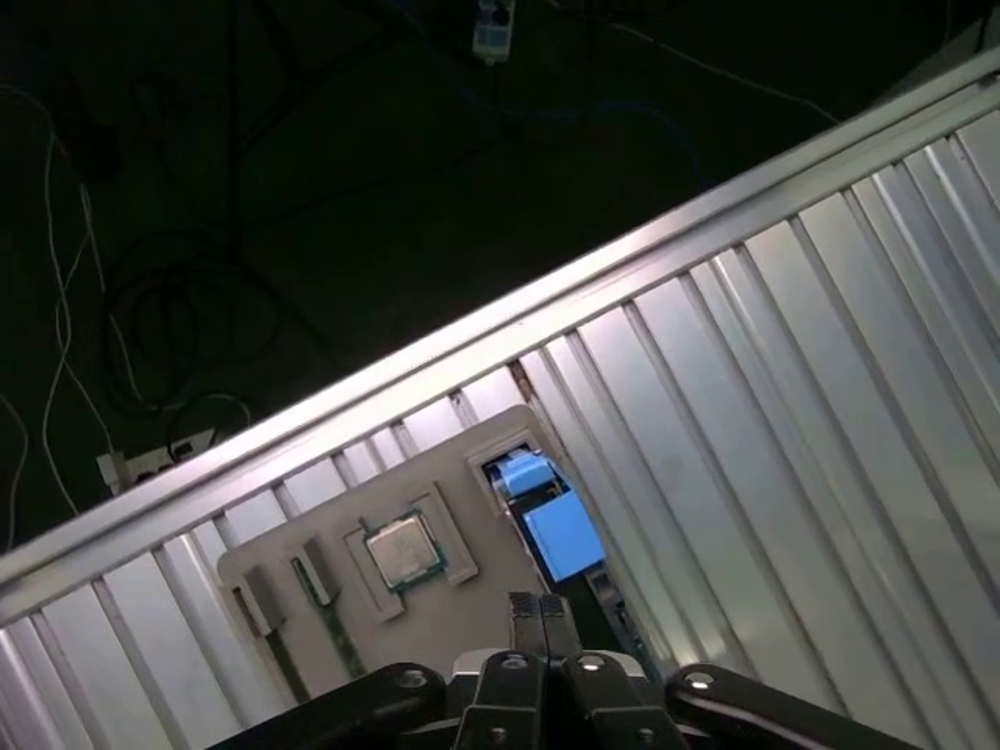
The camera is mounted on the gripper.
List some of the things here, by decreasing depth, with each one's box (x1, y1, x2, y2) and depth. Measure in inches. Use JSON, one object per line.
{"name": "black cable", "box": [253, 0, 306, 89], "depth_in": 47.3}
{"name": "black cable", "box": [241, 30, 405, 156], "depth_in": 47.2}
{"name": "black cable", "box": [247, 134, 506, 228], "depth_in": 47.0}
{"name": "black cable", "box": [225, 0, 242, 256], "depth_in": 46.9}
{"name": "black cable", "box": [100, 230, 338, 416], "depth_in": 46.6}
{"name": "white cable", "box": [55, 233, 114, 453], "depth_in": 46.4}
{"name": "black cable", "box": [164, 391, 252, 466], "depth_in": 46.1}
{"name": "white power strip", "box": [97, 430, 216, 495], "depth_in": 44.7}
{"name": "silver CPU processor", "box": [366, 514, 444, 591], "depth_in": 13.8}
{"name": "blue plastic part", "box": [525, 491, 605, 583], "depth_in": 8.5}
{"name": "blue plastic part", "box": [500, 453, 556, 498], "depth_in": 8.3}

